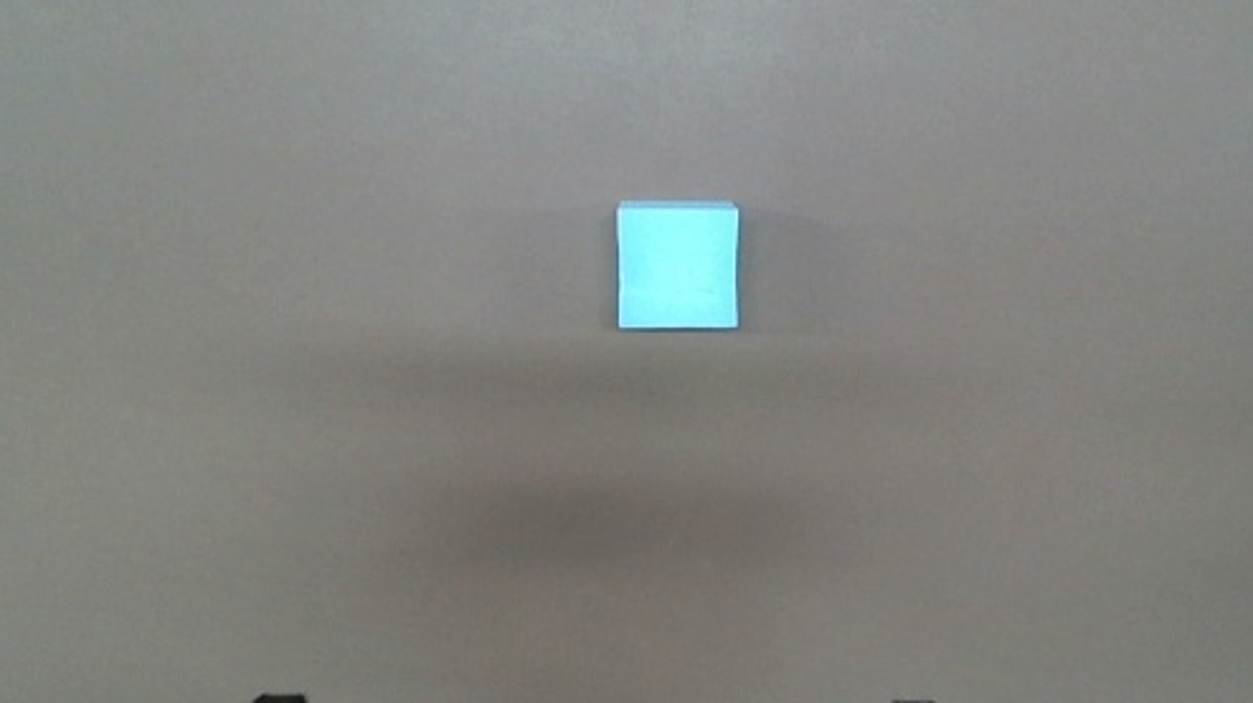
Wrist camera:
Before the grasp: does the sky-blue block @ 675,247 fit within a 0.08 metres grip aperture?
1: No 2: Yes
Answer: 2
